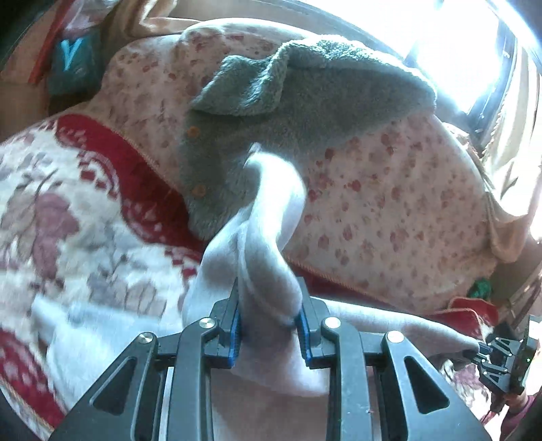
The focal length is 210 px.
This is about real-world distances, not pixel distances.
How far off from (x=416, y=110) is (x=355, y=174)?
266 millimetres

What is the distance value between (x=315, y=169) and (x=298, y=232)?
0.138 metres

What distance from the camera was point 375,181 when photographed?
1.395 ft

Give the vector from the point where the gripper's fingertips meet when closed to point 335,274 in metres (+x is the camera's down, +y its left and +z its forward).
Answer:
(0.072, -0.150, 0.319)

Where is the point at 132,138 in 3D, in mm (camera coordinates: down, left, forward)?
(-204, 314, 369)

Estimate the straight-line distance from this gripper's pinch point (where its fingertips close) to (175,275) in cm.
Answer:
24.7

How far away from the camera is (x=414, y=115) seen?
0.376m

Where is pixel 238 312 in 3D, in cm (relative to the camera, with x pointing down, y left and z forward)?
(3.8, 1.4, 8.8)

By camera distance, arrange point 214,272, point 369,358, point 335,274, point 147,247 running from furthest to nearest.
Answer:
point 335,274 → point 147,247 → point 214,272 → point 369,358

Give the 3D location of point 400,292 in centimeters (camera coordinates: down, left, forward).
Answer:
(17.9, -36.4, 47.5)

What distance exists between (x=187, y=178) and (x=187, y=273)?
0.181m

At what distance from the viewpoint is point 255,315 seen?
0.088m

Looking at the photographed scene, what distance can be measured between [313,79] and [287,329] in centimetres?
43.8

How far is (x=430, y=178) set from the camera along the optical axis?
1.382 ft

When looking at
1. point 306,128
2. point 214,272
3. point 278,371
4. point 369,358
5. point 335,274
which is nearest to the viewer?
point 369,358

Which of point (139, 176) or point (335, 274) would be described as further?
point (335, 274)

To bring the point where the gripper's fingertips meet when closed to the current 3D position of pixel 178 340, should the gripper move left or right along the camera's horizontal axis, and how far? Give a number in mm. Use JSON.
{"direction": "left", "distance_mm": 36}

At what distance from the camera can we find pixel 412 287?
1.568ft

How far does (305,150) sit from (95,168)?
15.95 inches

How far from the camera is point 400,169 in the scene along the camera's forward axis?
16.36 inches

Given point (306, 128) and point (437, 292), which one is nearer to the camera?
point (306, 128)

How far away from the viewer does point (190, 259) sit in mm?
360

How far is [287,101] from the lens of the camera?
35.3 cm

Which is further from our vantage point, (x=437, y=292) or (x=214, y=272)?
(x=437, y=292)

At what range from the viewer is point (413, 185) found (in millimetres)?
427

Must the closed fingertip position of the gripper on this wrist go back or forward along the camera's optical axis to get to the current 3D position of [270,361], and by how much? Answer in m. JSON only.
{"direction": "back", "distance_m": 0.040}

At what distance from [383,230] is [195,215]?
420 millimetres
